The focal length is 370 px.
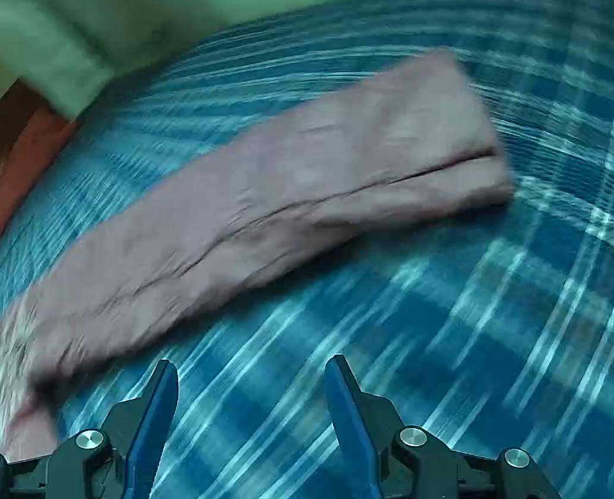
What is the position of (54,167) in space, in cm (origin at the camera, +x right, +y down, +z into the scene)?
(-73.7, -26.5, 89.3)

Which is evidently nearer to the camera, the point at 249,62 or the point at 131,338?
the point at 131,338

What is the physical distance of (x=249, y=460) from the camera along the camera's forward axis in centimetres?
13.7

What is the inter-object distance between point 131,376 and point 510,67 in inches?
12.92

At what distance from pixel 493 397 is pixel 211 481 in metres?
0.12

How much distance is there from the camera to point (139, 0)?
0.67 metres

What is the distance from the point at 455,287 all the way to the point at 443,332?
20 millimetres

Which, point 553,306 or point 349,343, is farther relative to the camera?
point 349,343

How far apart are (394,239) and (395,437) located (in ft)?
0.37

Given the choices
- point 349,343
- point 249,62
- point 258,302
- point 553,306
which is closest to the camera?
point 553,306

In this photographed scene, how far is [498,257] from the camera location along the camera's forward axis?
142mm

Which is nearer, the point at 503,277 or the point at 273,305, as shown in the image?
the point at 503,277

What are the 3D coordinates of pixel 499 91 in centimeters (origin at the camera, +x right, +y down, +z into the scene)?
(12.6, -10.3, 19.9)

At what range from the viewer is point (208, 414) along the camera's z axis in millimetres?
161

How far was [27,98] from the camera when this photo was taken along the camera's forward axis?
4.080 feet

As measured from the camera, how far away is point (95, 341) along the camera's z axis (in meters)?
0.20

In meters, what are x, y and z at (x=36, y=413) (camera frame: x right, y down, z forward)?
(-0.208, 0.126, 0.208)

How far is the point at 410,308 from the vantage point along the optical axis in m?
0.15

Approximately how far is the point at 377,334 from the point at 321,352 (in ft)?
0.08

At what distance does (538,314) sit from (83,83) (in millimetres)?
876

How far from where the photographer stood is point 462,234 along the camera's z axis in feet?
0.52

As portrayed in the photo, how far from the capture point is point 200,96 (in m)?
0.45

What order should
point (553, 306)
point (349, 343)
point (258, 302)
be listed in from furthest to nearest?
1. point (258, 302)
2. point (349, 343)
3. point (553, 306)
